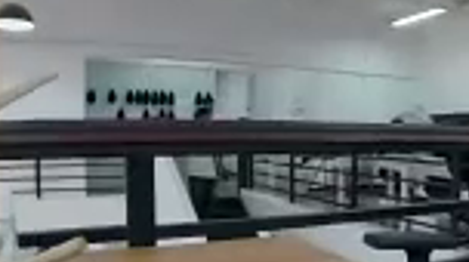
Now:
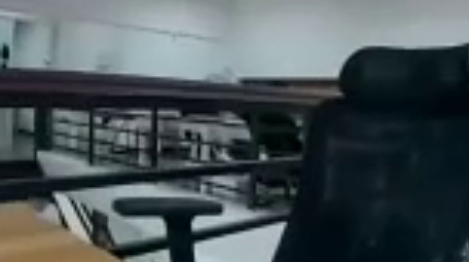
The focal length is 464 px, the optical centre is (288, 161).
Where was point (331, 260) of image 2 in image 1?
out of view
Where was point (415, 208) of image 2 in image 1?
out of view
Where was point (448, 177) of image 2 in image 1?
out of view
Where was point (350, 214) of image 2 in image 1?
out of view
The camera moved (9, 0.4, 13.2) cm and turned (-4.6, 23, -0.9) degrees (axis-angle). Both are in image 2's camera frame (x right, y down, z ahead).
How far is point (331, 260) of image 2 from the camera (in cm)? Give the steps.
Same point in image 1: out of view, so can't triangulate
Estimated depth ≈ 101.8 cm
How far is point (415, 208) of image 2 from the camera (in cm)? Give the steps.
Same point in image 1: out of view, so can't triangulate
Estimated depth ≈ 92.7 cm
